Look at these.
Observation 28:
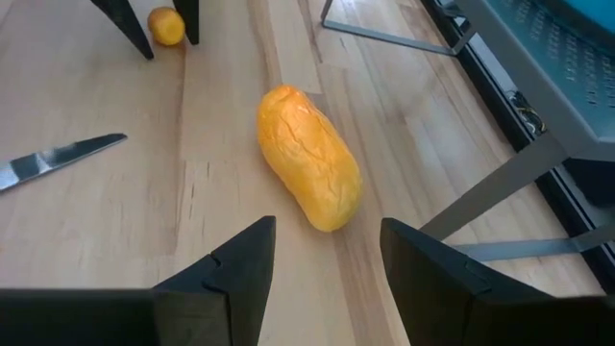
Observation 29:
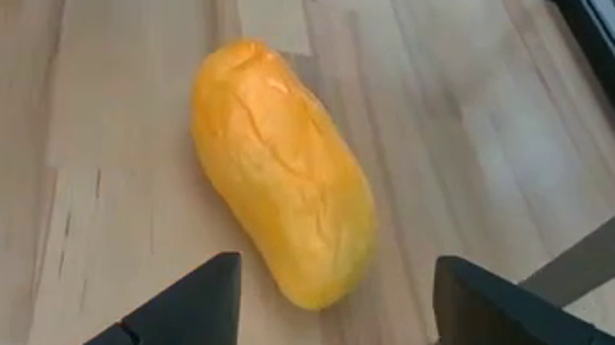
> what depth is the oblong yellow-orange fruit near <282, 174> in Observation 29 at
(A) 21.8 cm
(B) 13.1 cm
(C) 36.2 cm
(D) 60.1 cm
A
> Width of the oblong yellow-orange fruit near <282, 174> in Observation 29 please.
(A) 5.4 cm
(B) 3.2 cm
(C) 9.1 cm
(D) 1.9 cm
A
